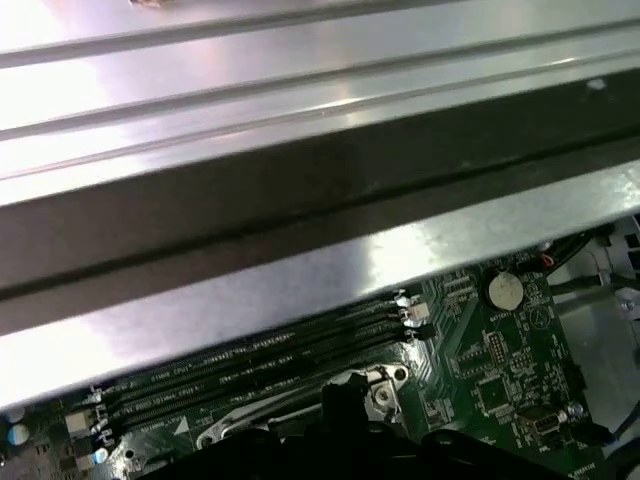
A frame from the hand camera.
What is the depth value of the surface at <578, 54>? Answer in inches. Number only.
Answer: 10.1
depth from camera for the surface at <319, 52>
Answer in inches. Number only.
Answer: 8.9
Camera-to-surface at <203, 435> range? Answer in inches. Number only.
Answer: 6.9
how far between the surface at <496, 413> and the surface at <257, 57>
Answer in inches. Number only.
Answer: 9.0
distance from camera to the surface at <275, 63>? Answer in inches. Number only.
Answer: 8.7
